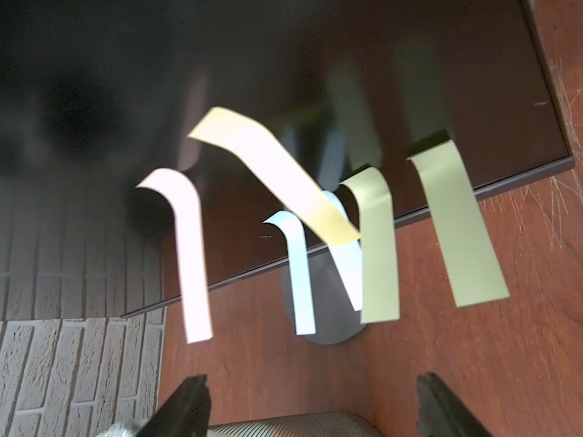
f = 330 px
Query: What left-right and up-down translation of the end effector aligns it with the sticky note located at 227,129, leaving depth alone? Measure in millimeters. A rough figure will do. Write numbers in words.
Result: Thirty-four millimetres to the left, fifty-eight millimetres up.
Query: How far forward until the jaws are level with the sticky note located at 227,129? Measure in millimeters. A rough figure will do. Write numbers in words.
Result: Sixty-one millimetres.
